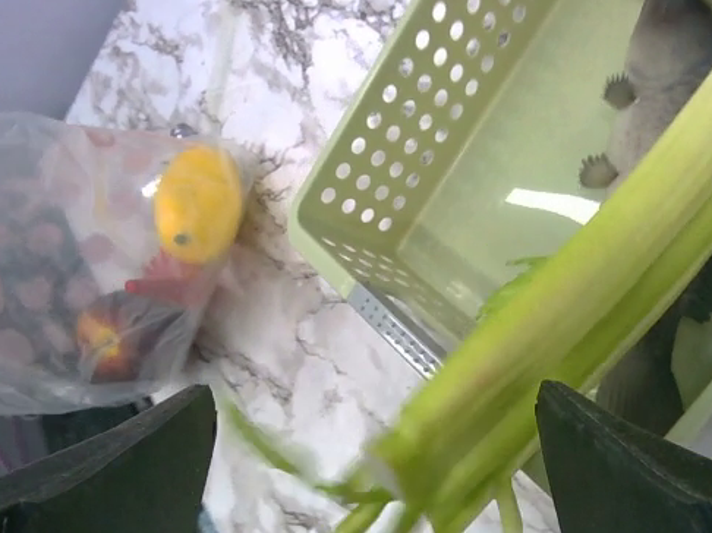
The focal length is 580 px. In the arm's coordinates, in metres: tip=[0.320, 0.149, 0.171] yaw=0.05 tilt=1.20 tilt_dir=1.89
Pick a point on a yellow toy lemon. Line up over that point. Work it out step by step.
Yellow toy lemon: pixel (197, 199)
Where the gripper would land: (418, 401)
Error right in the picture ~ -0.210 m
Error up in the picture ~ 0.150 m
Picture right, in the arm's axes = (cos(yaw), sin(yaw)) = (cos(0.05), sin(0.05)) = (0.999, 0.050)
Picture up, in the arm's axes = (-sin(yaw), cos(yaw)) = (-0.050, 0.999)
Move = error right * picture right + error up * picture up = -0.210 * (0.999, 0.050) + 0.150 * (-0.050, 0.999) = (-0.217, 0.139) m
New position = tip + move = (0.320, 0.149) + (-0.217, 0.139) = (0.103, 0.288) m
Distance to move = sqrt((-0.217)**2 + 0.139**2) = 0.258 m
Already lined up (within 0.02 m)? 0.258 >= 0.02, so no
